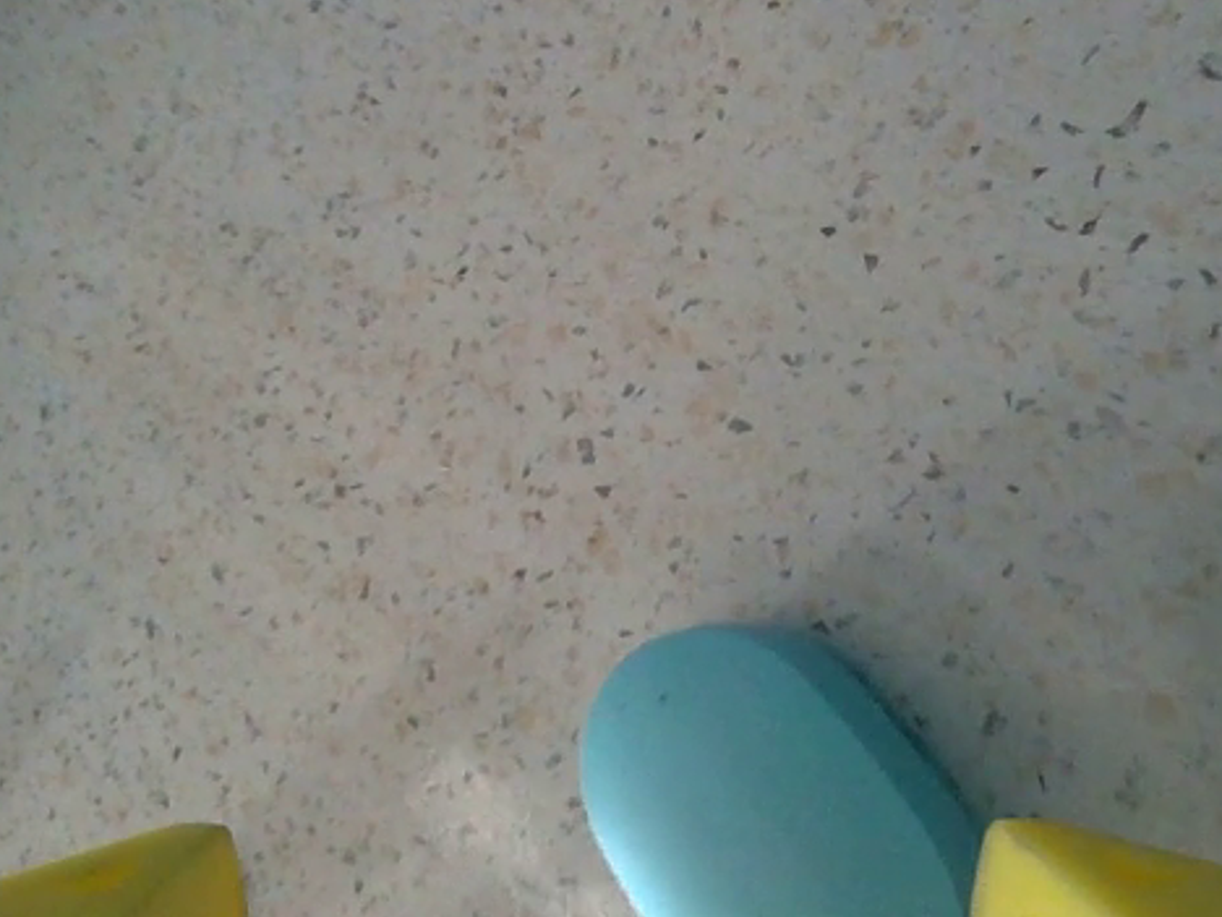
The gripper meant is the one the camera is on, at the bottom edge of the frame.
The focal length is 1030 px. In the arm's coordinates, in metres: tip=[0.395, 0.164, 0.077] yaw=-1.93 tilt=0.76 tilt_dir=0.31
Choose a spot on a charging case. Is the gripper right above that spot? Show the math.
Charging case: pixel (776, 845)
Going straight down, the gripper lands at: (770, 800)
Gap right in the image ≈ 0.000 m
Gap up in the image ≈ -0.005 m
Image right, in the arm's axes = (cos(yaw), sin(yaw)) = (cos(-1.93), sin(-1.93)) = (-0.352, -0.936)
Image up, in the arm's axes = (-sin(yaw), cos(yaw)) = (0.936, -0.352)
Move = gap right × image right + gap up × image up = 0.000 × (-0.352, -0.936) + (-0.005) × (0.936, -0.352) = (-0.005, 0.002) m
New position = tip + move = (0.395, 0.164) + (-0.005, 0.002) = (0.390, 0.166) m
Distance to move = √((-0.005)² + 0.002²) = 0.005 m
Lined up (within 0.02 m)? 0.005 < 0.02, so yes
